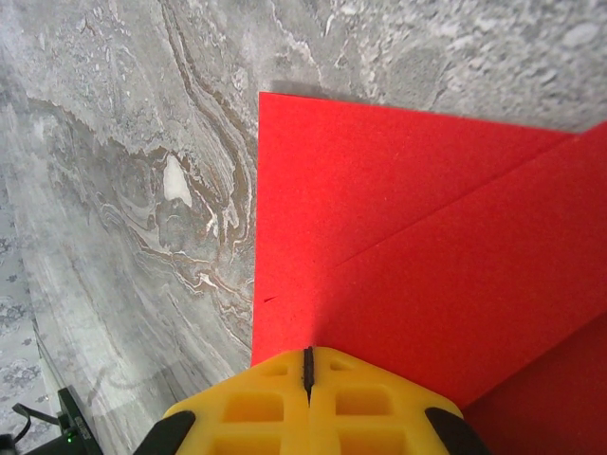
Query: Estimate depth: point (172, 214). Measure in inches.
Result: Around 5.6 in.
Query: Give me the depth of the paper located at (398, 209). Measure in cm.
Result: Around 6.9 cm.
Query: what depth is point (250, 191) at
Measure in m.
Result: Around 0.102 m.
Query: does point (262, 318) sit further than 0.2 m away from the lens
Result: Nope.
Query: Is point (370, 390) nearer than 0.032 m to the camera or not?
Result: Nope.
